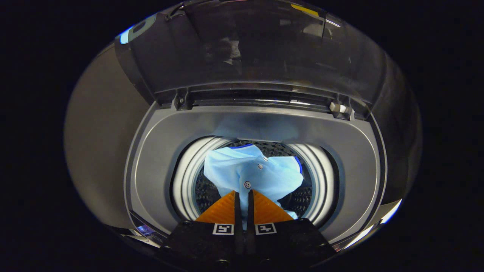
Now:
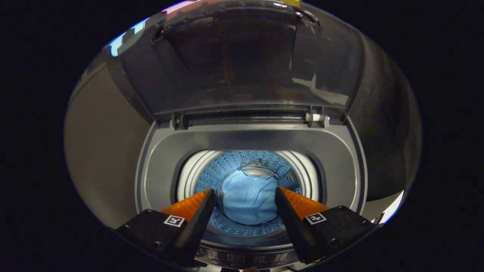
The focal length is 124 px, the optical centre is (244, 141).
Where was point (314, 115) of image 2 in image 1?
[341, 106]
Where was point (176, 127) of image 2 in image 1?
[178, 107]
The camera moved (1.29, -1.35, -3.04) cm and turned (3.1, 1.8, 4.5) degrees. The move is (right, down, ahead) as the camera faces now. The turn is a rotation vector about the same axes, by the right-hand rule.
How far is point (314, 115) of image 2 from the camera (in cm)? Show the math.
In image 1: (341, 106)
Lens distortion: too large to triangulate
Depth ≈ 15.7 cm
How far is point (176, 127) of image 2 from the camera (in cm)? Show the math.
In image 1: (178, 107)
Lens distortion: too large to triangulate
Depth ≈ 18.9 cm
